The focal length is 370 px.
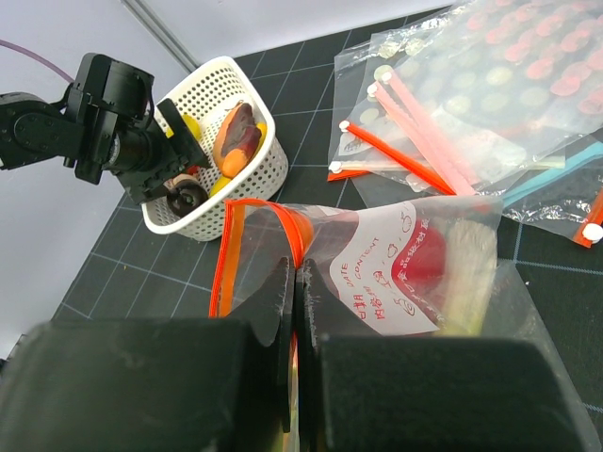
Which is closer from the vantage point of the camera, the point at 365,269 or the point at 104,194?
the point at 365,269

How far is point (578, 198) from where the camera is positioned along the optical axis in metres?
0.341

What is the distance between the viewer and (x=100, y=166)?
403mm

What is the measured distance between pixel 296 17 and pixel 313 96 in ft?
0.696

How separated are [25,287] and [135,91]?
21.53 inches

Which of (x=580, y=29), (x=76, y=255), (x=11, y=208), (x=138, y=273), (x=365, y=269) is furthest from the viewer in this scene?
(x=76, y=255)

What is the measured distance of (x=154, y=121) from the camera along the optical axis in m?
0.459

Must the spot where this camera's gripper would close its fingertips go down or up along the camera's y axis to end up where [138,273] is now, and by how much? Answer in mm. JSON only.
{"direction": "down", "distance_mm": 65}

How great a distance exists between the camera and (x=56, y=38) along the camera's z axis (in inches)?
27.81

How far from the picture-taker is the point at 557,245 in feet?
1.102

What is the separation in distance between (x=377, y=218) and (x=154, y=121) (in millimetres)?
371

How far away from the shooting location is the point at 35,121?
341mm

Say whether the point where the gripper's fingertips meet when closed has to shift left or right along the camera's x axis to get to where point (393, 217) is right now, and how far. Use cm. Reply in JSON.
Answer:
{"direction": "right", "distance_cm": 5.1}

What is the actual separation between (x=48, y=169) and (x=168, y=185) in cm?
31.7

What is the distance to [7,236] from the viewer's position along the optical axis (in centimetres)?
67.9

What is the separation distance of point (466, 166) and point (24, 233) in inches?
30.52

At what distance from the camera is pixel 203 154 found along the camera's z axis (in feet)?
1.694

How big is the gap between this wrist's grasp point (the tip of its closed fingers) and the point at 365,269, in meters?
0.046

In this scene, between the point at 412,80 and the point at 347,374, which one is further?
the point at 412,80

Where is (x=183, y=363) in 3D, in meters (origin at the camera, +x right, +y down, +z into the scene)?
(-0.010, 0.012, 0.032)

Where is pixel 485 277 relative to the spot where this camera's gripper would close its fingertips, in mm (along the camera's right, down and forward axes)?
(165, 28, 176)

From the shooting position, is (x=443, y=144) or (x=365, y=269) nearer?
(x=365, y=269)

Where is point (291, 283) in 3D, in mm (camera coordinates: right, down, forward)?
(-4, 18, 114)

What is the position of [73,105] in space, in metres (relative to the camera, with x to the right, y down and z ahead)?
(-0.236, -0.123, 0.375)

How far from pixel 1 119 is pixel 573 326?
0.524m

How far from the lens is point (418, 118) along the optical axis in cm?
47.5

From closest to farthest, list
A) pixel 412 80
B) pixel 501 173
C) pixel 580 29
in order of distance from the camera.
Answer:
pixel 501 173, pixel 580 29, pixel 412 80
